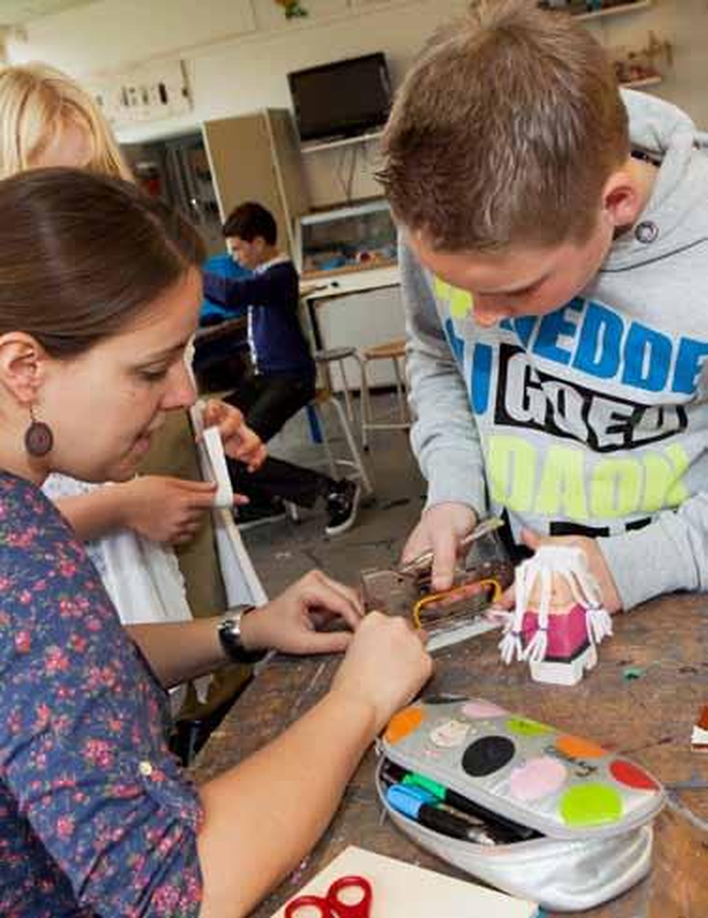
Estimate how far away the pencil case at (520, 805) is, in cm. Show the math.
Opposite edges: (377, 750), (651, 858)
True size ≈ 21.3 cm
Apparent size = sqrt((651 - 377)^2 + (858 - 750)^2) = 295 px
Focal length ≈ 940 px
Depth = focal length * true size / apparent size = 940 * 21.3 / 295 = 67.9 cm
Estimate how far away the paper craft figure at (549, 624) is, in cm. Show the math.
Opposite edges: (557, 545), (557, 685)
True size ≈ 14.1 cm
Apparent size = 685 - 545 = 140 px
Depth = focal length * true size / apparent size = 940 * 14.1 / 140 = 94.7 cm
